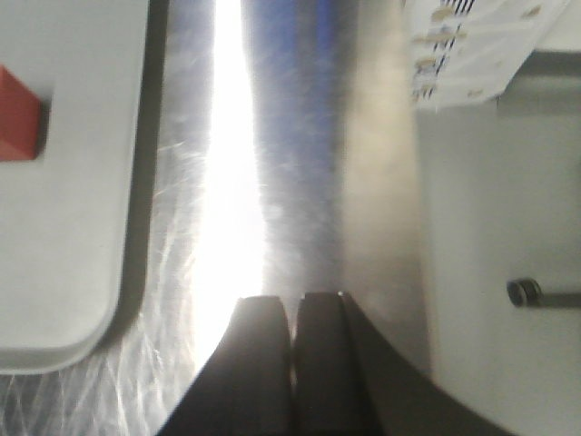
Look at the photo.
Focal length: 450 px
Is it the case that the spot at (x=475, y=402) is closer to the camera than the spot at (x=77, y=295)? No.
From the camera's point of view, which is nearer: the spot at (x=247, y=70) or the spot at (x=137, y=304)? The spot at (x=137, y=304).
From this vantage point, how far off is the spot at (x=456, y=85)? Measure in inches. Approximately 39.3 inches.
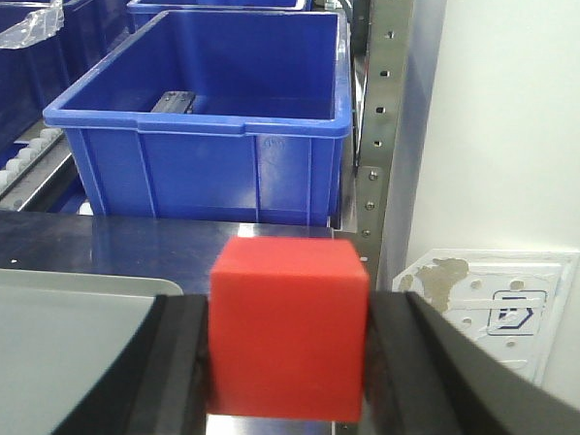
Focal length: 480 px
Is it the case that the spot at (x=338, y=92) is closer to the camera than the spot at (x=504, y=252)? Yes.
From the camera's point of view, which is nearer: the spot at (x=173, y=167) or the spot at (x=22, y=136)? The spot at (x=173, y=167).
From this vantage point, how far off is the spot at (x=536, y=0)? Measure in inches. Approximately 24.8 inches.
